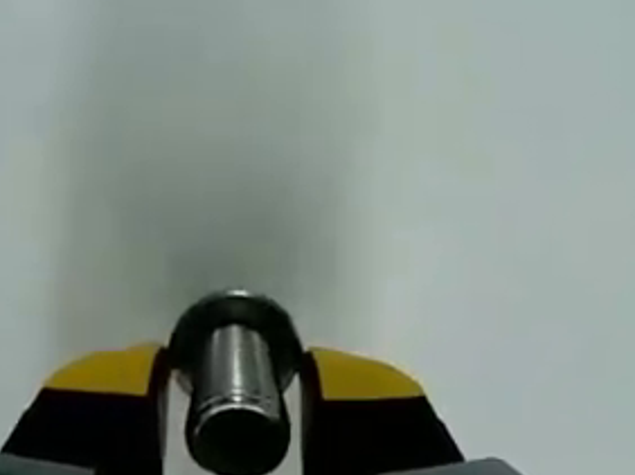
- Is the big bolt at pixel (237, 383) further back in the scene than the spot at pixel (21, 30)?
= No
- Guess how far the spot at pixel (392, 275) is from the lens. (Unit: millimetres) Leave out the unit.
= 154
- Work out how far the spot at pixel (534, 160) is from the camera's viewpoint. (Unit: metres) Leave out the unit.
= 0.163
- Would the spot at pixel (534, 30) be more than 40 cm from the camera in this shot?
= No
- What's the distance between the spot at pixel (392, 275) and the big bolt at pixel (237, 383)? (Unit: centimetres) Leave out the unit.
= 7.6
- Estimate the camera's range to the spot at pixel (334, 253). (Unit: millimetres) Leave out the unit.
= 150
